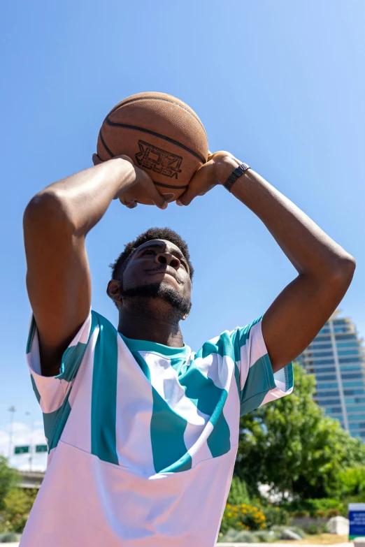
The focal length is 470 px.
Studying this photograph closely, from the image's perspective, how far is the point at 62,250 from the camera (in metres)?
1.68

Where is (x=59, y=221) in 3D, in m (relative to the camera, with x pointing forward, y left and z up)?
(1.66, 0.44, 0.18)

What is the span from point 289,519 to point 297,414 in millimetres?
5702

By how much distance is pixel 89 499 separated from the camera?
166cm

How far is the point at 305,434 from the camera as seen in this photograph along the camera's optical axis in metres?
26.3

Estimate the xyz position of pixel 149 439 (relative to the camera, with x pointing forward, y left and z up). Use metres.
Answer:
(1.84, 0.13, -0.66)

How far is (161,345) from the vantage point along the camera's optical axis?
2.27 metres

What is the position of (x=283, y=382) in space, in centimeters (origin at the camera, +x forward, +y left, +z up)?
(241, -52, -56)

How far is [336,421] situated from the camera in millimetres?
31781

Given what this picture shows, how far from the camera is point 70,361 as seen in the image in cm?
187

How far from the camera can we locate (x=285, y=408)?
2600 centimetres

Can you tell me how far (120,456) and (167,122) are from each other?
175cm

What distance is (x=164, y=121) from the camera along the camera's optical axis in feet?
8.50

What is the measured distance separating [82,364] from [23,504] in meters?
26.8

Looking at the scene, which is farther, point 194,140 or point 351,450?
point 351,450

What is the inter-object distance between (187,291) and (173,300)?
0.16 metres

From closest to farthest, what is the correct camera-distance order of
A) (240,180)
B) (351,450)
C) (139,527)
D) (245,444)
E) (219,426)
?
(139,527) → (219,426) → (240,180) → (245,444) → (351,450)

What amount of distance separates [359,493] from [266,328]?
3497 cm

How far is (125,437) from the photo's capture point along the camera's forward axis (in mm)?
1834

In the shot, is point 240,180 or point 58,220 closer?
point 58,220

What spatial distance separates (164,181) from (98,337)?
93 cm

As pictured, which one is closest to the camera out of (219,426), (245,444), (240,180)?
(219,426)

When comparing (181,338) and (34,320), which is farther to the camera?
(181,338)
